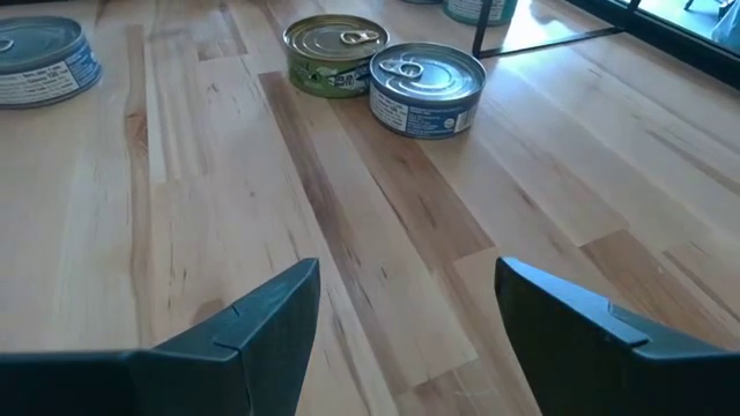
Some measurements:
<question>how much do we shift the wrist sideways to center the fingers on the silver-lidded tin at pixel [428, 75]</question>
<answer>Right: 2.6 centimeters</answer>
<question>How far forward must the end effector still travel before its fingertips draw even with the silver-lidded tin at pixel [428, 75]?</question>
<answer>19.7 centimeters</answer>
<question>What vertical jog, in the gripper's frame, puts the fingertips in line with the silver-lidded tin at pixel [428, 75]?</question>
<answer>Up: 5.1 centimeters</answer>
